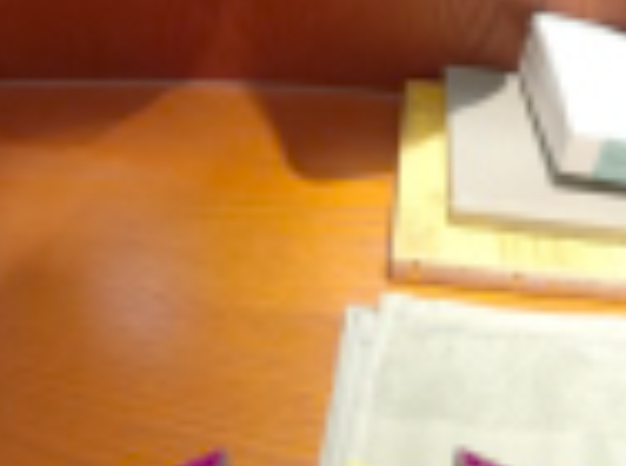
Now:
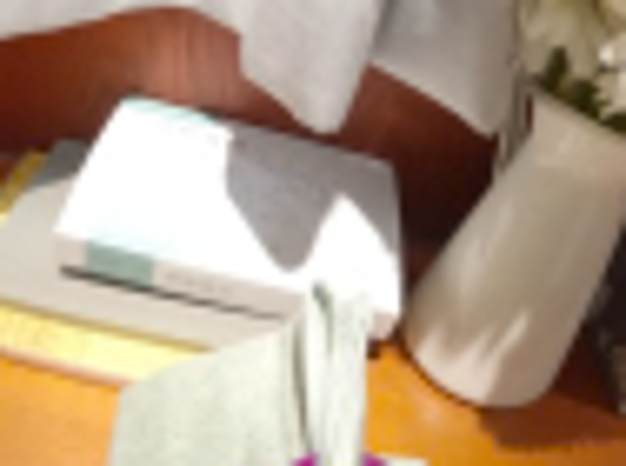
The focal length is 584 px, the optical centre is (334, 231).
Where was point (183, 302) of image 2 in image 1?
out of view
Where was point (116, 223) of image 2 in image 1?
[622, 121]
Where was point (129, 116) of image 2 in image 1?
[555, 27]
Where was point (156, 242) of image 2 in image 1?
out of view
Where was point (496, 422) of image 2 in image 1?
out of view
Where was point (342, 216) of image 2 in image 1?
out of view
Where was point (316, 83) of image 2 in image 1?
out of view
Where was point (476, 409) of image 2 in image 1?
out of view
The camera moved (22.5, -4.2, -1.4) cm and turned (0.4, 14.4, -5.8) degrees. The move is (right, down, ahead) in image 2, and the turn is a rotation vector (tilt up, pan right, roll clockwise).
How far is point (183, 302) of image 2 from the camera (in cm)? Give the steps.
In image 1: out of view, so can't triangulate
Depth ≈ 36.3 cm
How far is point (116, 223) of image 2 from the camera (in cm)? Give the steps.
In image 1: (622, 121)
Lens distortion: too large to triangulate
Depth ≈ 34.6 cm
